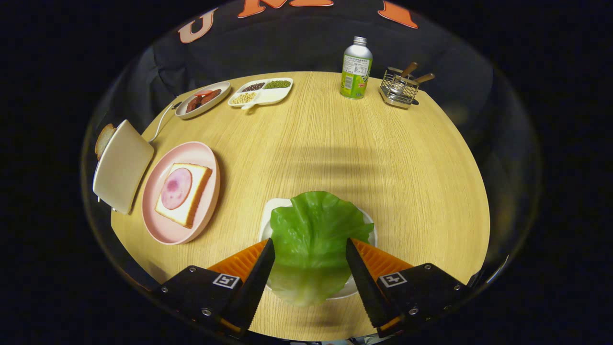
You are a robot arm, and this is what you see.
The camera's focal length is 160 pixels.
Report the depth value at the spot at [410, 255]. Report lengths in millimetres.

161 millimetres

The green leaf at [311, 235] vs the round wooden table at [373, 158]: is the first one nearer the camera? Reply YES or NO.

YES

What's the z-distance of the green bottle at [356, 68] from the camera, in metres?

0.242 metres

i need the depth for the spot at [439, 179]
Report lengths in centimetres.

21.7 centimetres

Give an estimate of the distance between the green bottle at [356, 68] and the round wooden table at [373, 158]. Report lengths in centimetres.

22.9 centimetres

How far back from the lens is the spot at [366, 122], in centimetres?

28.3 centimetres

